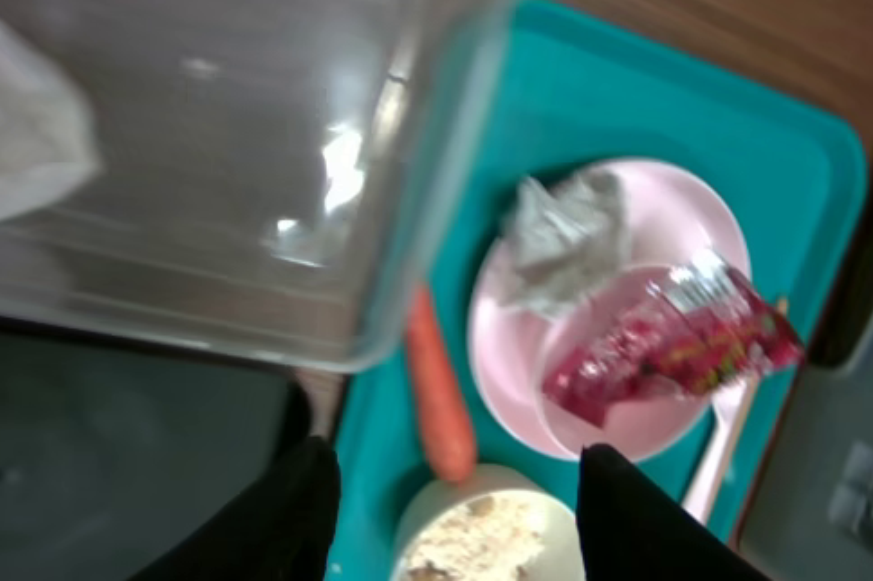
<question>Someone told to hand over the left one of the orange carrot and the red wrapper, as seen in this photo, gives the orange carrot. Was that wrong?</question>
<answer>no</answer>
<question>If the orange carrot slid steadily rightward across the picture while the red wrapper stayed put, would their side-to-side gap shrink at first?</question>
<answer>yes</answer>
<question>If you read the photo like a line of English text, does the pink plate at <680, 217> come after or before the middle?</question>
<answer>after</answer>
